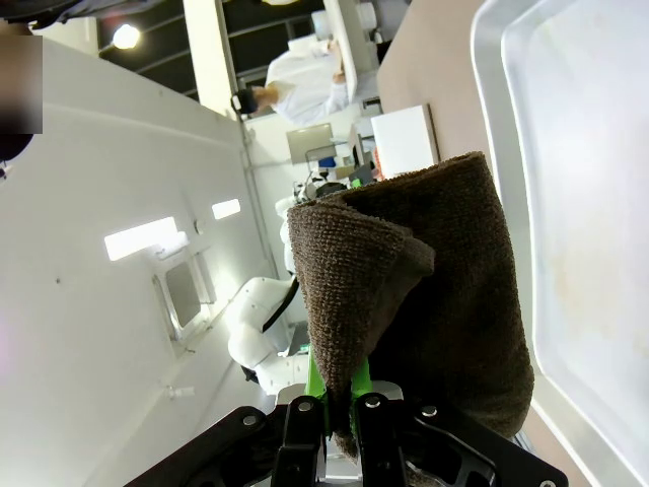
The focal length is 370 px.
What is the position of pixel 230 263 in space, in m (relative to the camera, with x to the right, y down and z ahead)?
(-1.179, 0.156, 4.543)

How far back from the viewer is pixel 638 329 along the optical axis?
16.9 centimetres

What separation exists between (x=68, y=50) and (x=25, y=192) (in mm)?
1210

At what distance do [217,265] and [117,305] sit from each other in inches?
76.34

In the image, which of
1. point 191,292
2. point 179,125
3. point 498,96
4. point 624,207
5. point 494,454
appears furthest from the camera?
point 179,125

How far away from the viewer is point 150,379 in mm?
2325

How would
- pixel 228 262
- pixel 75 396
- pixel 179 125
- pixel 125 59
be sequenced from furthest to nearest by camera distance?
pixel 125 59 → pixel 228 262 → pixel 179 125 → pixel 75 396

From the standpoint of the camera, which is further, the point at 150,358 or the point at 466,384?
the point at 150,358

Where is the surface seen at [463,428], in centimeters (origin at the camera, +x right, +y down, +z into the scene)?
(4.0, 5.1, 9.2)

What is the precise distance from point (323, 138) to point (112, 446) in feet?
16.57

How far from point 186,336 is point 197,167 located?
210.7 cm

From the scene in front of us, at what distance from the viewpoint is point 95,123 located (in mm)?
2266

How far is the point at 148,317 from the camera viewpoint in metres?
2.54

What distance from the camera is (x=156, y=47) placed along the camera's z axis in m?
5.41

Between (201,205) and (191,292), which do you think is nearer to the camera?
(191,292)

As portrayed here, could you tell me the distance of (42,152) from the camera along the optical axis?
5.491 feet

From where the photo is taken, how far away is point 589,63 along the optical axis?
167 mm

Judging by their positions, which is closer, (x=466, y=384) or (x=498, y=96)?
(x=466, y=384)

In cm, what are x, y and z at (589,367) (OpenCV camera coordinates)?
(21.2, 9.4, 23.2)

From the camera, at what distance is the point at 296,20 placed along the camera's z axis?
5554mm

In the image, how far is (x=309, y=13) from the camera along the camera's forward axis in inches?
217.17

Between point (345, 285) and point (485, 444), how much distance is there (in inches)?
2.52

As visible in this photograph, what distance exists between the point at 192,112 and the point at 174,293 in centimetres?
253.0
